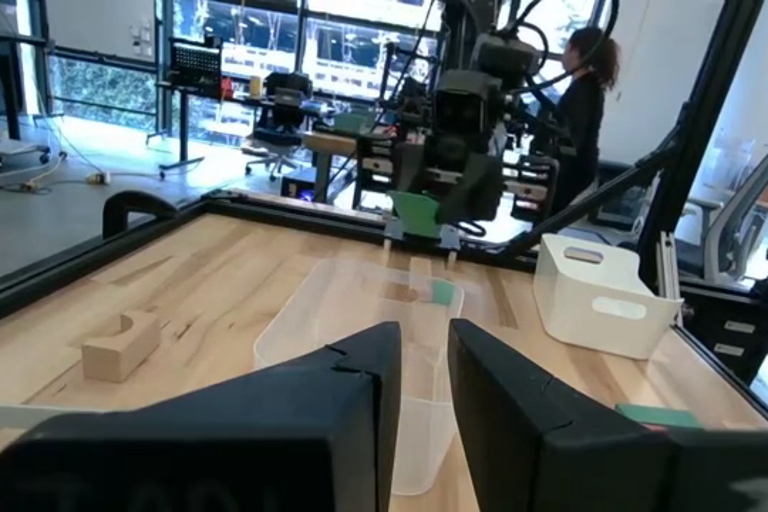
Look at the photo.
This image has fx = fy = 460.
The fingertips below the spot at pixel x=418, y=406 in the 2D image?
No.

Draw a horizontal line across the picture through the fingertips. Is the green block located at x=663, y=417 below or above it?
The green block located at x=663, y=417 appears below the fingertips in the picture.

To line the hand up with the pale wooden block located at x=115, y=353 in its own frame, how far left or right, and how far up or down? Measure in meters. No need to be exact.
You'd move 0.21 meters left and 0.13 meters down.

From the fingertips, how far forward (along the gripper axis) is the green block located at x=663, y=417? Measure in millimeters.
The green block located at x=663, y=417: 252 millimeters.

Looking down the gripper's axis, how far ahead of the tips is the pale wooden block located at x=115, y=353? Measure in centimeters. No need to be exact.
Estimated 20 centimeters.

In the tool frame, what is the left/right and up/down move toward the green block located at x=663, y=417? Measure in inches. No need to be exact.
Shift 10 inches right and 9 inches down.

